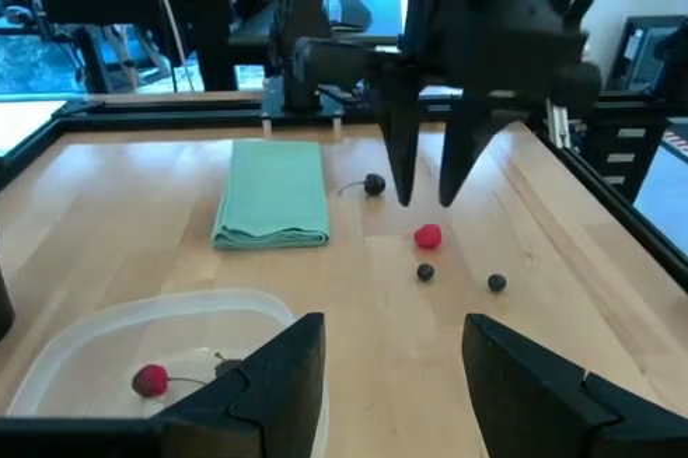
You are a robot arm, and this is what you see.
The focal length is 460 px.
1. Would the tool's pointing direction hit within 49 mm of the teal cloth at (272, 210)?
no
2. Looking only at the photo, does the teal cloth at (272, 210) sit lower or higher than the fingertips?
In the photo, the teal cloth at (272, 210) appears higher than the fingertips.
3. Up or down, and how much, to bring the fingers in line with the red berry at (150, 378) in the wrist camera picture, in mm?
Move 125 mm down.
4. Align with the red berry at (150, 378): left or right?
Left!
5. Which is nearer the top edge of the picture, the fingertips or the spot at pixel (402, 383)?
The fingertips are nearer the top of the picture than the spot at pixel (402, 383).
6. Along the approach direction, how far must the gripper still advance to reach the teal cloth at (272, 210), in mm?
Roughly 365 mm.
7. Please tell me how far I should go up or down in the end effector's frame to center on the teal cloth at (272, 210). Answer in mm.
The gripper should go 60 mm down.
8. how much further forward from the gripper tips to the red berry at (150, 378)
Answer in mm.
About 161 mm, forward only.
